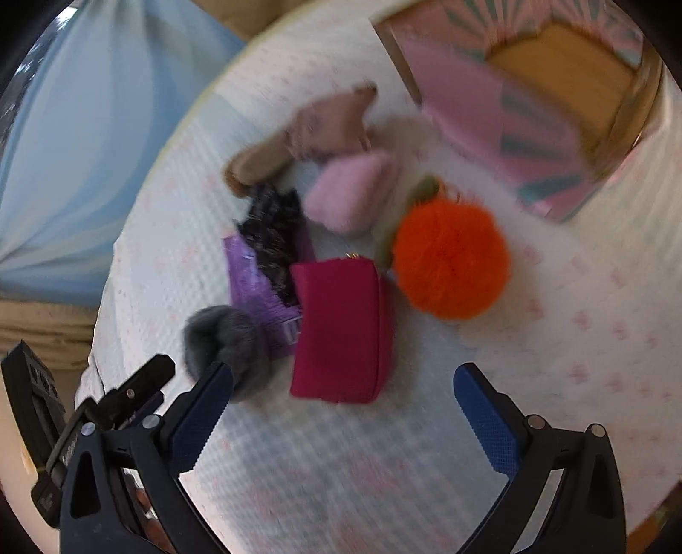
how much further back is the black scrunchie at x=273, y=230 compared to the magenta pouch at x=341, y=333
Use millimeters.
60mm.
how much further back is the beige doll at x=315, y=127 compared to the open pink cardboard box at x=489, y=114
Use millimeters.
66mm.
how much further back is the purple packet at x=255, y=293 compared to the orange pompom at x=451, y=260
Use millimeters.
129mm.
how much further back is the spot at x=232, y=177 compared to the spot at x=390, y=450
Use millimeters.
59mm.
